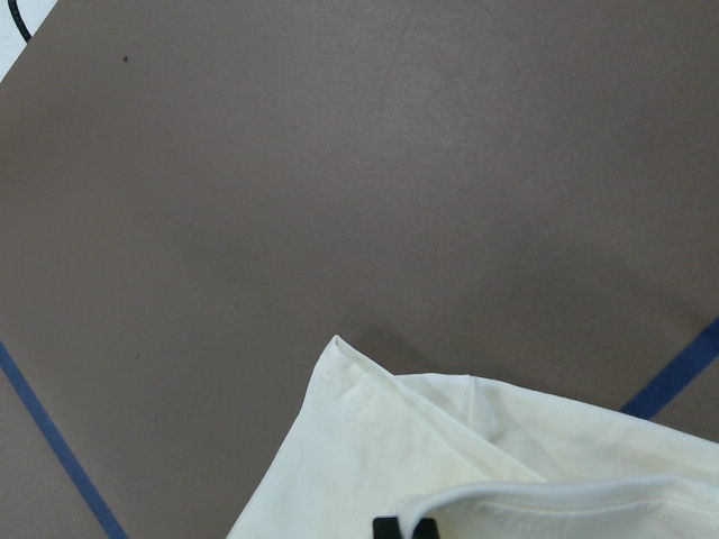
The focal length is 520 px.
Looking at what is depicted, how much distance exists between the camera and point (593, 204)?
217 mm

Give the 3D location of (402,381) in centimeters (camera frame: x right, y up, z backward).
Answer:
(1.8, -5.0, -22.9)

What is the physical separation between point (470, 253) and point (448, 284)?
1.7 centimetres

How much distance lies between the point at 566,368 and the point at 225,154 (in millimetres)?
200

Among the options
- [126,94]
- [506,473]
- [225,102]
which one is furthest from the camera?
[126,94]

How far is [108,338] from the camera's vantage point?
29.4 cm

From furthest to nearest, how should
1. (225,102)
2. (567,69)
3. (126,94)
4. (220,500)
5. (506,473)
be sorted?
(126,94), (225,102), (220,500), (567,69), (506,473)

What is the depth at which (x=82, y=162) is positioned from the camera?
31.5 cm

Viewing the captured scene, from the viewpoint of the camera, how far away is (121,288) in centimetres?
29.5

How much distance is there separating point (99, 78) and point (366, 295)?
22.1 cm

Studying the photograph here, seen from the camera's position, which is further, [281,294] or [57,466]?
[57,466]

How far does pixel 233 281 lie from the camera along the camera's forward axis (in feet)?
0.888

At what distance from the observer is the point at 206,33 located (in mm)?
295

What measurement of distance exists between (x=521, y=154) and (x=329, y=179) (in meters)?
0.092

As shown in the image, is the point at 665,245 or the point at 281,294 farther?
the point at 281,294

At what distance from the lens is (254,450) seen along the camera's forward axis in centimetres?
25.6

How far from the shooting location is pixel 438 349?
0.759 feet

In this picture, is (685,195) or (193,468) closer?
(685,195)

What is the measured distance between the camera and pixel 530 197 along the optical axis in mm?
226

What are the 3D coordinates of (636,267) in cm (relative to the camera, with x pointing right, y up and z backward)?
(11.1, 0.0, -20.9)

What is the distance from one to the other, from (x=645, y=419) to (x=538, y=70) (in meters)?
0.153

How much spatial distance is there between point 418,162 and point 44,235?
0.774 ft

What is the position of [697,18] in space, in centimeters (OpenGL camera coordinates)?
(13.8, 10.2, -21.1)
